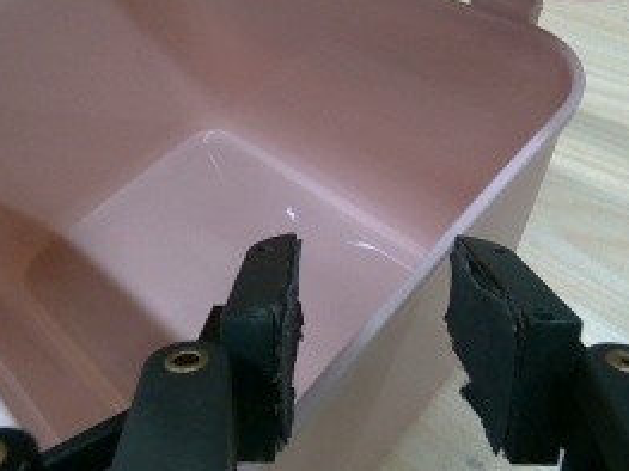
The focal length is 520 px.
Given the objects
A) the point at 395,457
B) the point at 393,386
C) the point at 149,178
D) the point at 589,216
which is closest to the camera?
the point at 393,386

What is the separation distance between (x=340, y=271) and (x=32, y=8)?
0.574 ft

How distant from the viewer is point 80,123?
0.855ft

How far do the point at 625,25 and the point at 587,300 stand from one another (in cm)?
21.9

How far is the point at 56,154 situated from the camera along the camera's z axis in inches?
10.19

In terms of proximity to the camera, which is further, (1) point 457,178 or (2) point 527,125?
(1) point 457,178

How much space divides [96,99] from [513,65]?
0.653ft

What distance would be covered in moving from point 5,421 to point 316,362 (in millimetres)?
156

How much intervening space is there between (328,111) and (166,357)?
0.612 ft

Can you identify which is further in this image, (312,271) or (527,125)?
(312,271)

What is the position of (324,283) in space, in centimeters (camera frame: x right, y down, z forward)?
(0.5, 2.3, 24.8)

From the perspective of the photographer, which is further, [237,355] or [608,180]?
[608,180]

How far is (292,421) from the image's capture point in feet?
0.26

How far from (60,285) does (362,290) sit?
152mm

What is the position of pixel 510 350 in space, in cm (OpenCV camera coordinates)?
(2.8, 1.6, 7.2)

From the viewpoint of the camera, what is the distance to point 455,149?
19.8cm

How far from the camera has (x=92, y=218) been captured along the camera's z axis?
0.950 feet

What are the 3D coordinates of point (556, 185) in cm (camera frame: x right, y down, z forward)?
(12.6, -2.6, 26.7)

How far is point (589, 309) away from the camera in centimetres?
22.5

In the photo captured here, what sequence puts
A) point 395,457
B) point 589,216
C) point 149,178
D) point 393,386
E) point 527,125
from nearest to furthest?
point 393,386
point 527,125
point 395,457
point 589,216
point 149,178

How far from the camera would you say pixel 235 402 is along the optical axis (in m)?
0.07

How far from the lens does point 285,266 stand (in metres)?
0.09

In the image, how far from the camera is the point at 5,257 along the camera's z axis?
26.2 centimetres
